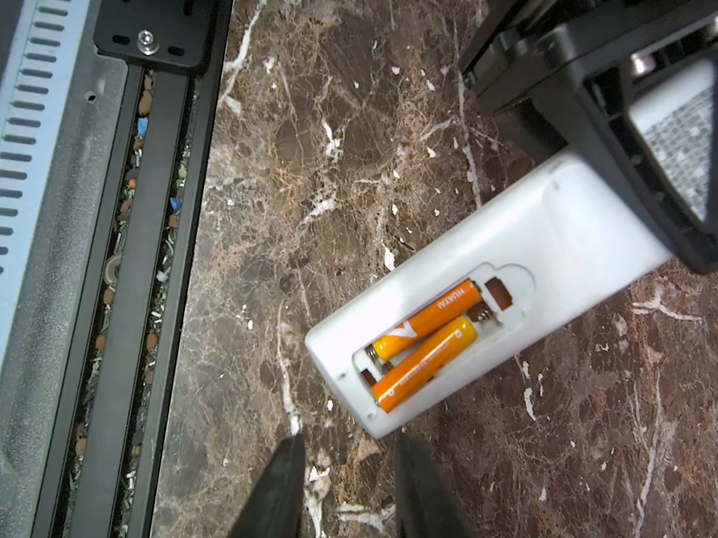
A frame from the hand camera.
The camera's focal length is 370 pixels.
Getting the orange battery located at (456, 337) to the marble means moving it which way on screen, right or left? right
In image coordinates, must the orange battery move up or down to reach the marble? down
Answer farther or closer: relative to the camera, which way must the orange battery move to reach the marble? farther
